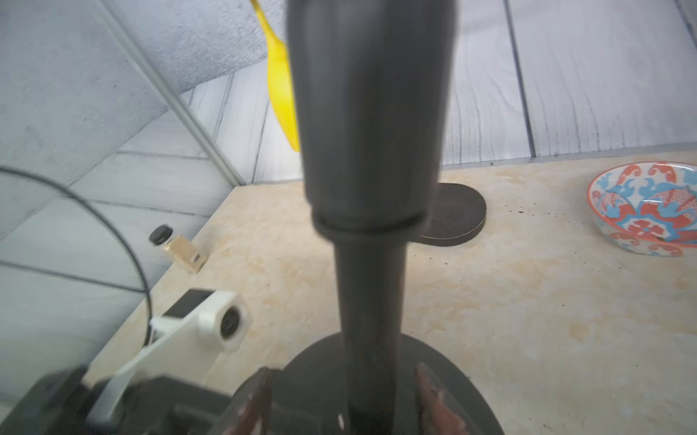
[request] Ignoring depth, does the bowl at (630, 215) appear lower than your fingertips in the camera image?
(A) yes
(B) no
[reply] (B) no
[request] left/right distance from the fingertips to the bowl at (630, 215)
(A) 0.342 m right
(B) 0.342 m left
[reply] (A) 0.342 m right
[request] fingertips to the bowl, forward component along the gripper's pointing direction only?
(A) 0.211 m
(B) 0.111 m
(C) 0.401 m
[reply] (A) 0.211 m
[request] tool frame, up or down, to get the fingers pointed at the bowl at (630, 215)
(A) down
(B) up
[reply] (A) down
